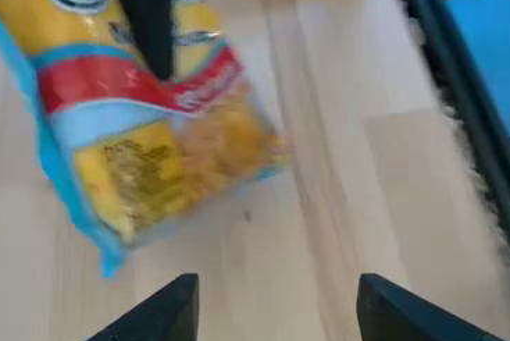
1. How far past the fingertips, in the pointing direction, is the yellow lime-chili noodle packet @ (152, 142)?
roughly 6.9 centimetres
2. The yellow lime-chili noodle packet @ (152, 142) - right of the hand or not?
nope
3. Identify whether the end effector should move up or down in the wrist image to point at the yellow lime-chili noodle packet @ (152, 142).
up
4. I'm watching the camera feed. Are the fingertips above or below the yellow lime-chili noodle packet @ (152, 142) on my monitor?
below
